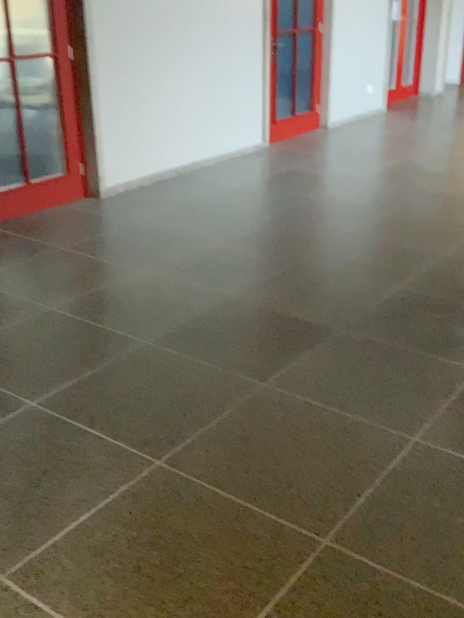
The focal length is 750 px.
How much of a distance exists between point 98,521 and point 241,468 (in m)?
0.54

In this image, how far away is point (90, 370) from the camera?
3.33 metres

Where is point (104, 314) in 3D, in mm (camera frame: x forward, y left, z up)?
(3863, 653, -28)

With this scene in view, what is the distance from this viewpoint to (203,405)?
308 cm

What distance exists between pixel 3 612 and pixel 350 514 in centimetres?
108

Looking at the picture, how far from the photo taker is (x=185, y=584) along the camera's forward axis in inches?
85.9

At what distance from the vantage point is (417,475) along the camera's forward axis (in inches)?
103

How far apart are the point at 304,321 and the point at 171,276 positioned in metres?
0.95

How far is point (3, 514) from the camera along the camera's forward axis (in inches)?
96.8

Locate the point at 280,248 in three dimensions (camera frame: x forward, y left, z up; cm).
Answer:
(476, -31, 39)

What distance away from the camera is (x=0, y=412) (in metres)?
3.02

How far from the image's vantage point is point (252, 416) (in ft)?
9.85

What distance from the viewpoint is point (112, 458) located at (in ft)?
9.01

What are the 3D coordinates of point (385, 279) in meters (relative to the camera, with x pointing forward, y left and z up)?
(4.26, -0.88, 0.17)

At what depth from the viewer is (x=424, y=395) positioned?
313 centimetres
